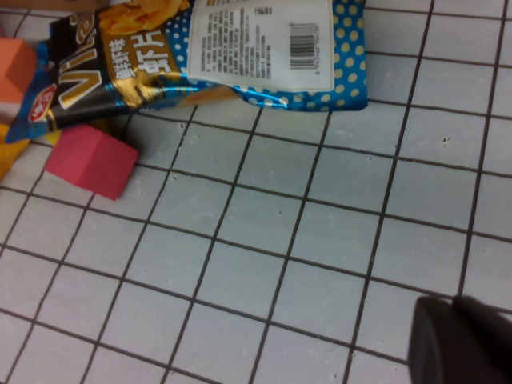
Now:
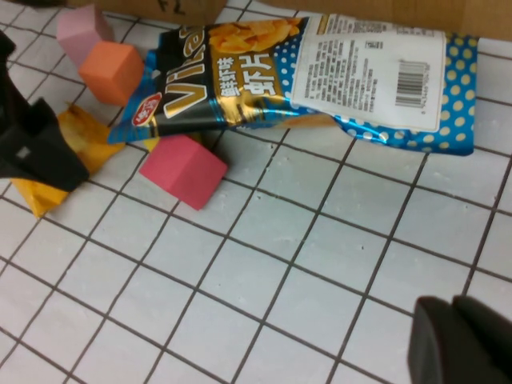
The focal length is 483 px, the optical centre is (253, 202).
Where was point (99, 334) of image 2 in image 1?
[29, 340]
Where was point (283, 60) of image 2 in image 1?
[176, 35]
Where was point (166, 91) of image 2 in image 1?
[60, 81]
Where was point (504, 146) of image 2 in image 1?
[400, 96]
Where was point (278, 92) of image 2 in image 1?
[173, 68]
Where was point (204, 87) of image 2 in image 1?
[98, 72]
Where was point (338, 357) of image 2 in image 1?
[268, 319]
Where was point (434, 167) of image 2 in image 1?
[338, 125]
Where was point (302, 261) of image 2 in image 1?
[224, 234]
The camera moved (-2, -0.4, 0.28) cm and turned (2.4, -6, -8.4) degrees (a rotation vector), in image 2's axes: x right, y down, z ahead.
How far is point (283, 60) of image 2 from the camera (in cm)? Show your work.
Same point in image 1: (176, 35)
Lens distortion: small
Corrected for the turn = (176, 35) rotated by (-2.4, 6, 8.4) degrees = (251, 53)
Shift in x = 251 − 283 = -32 px
Pixels from centre = 251 − 253 = -2 px
Depth = (focal length × move right − pixels from centre × move ahead) / shift = (483 × (-2) − (-2) × 0.28) / (-32) = (-966 − (-0.56)) / (-32) = -965.44 / (-32) = 30.2 cm
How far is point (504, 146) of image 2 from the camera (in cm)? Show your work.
Same point in image 1: (400, 96)
Lens distortion: small
Corrected for the turn = (400, 96) rotated by (-2.4, 6, 8.4) degrees = (469, 140)
Shift in x = 469 − 504 = -35 px
Pixels from centre = 469 − 253 = 216 px
Depth = (focal length × move right − pixels from centre × move ahead) / shift = (483 × (-2) − 216 × 0.28) / (-35) = (-966 − 60.48) / (-35) = -1026.48 / (-35) = 29.3 cm
